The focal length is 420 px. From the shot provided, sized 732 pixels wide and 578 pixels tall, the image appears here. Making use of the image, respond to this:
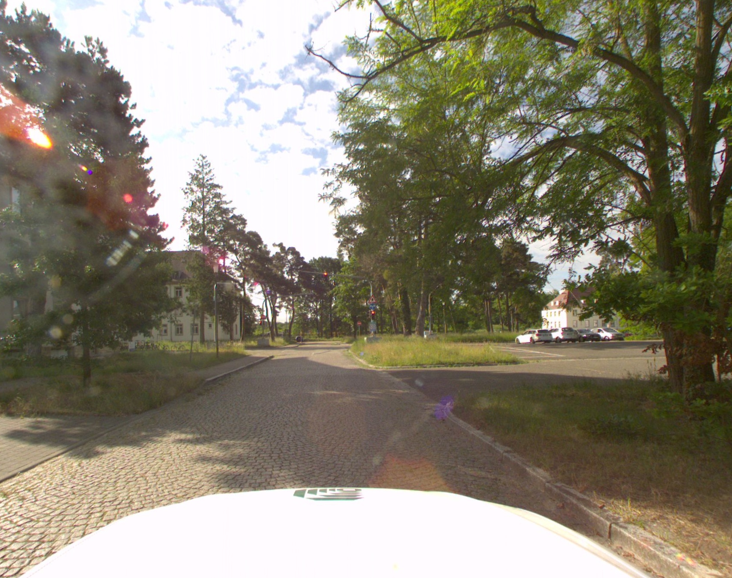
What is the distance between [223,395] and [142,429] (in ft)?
12.0

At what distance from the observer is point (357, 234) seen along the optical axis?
10.3 m

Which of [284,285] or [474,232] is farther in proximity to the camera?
[284,285]

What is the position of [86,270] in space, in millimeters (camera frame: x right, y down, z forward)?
(-8709, -584, 12220)

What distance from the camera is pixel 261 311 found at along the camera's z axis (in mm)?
58342

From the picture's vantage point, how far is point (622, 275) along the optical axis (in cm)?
422

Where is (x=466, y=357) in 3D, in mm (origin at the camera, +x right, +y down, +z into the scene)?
(4512, 3159, 19532)

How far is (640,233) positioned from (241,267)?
5024cm

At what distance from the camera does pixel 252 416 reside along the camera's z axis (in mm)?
7482

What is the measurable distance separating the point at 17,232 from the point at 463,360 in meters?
16.7

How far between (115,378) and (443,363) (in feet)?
43.1

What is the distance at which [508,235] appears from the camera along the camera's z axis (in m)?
8.86

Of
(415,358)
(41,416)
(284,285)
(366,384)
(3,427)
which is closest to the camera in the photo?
(3,427)

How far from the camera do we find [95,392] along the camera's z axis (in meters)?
10.1

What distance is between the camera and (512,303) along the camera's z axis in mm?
9737

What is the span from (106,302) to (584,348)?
26.1m

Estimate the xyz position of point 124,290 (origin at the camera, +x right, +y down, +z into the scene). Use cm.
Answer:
(-693, 3, 1130)

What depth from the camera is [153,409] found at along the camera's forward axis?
8937 millimetres

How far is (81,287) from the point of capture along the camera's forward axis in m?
10.2

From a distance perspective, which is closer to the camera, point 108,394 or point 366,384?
point 108,394

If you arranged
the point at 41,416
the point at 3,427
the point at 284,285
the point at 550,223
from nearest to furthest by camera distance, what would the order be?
1. the point at 550,223
2. the point at 3,427
3. the point at 41,416
4. the point at 284,285

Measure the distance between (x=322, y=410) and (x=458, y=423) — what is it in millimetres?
2631

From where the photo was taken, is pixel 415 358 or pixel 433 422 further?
pixel 415 358
